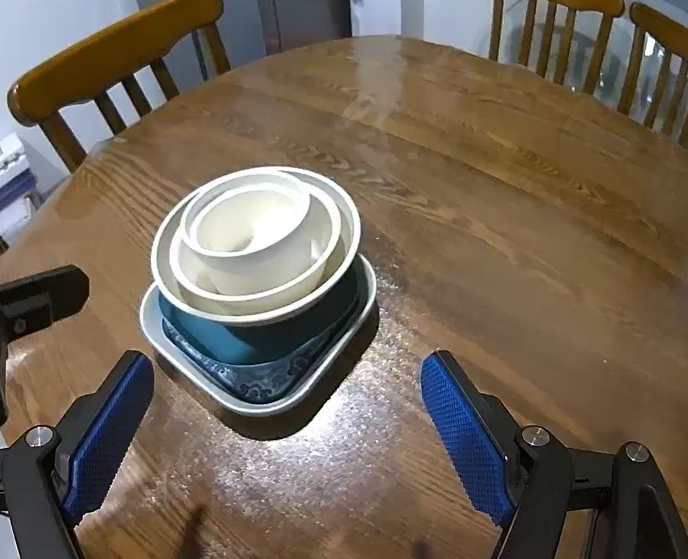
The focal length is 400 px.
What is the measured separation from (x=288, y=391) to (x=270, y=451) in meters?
0.04

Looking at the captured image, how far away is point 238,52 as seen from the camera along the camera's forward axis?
4.068 ft

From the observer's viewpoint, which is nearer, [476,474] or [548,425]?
[476,474]

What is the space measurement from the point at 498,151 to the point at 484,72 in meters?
0.23

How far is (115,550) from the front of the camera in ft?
0.60

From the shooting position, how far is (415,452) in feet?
0.77

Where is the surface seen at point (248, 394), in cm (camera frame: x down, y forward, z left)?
(7.5, 24.2, 5.9)

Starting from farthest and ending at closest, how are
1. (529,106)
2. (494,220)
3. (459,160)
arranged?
(529,106), (459,160), (494,220)

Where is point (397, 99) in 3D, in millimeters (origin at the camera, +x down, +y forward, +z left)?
(-238, 492, -78)

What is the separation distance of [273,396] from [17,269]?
0.33 metres

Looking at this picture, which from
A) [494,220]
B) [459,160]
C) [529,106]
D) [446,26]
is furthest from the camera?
[446,26]

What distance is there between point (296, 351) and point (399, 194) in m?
0.20

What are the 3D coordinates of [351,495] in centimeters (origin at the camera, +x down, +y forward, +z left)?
(13.3, 21.9, -0.9)

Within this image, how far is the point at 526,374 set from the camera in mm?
264

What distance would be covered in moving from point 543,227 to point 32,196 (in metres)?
1.77

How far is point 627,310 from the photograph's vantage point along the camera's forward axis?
29.0 cm

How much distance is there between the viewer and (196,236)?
0.789ft

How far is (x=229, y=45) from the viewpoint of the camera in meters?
1.25

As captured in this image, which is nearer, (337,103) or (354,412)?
(354,412)

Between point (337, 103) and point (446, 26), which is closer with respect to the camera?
point (337, 103)

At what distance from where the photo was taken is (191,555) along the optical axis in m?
0.19

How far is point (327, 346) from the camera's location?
0.835 feet

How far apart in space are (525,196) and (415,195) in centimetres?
11.9
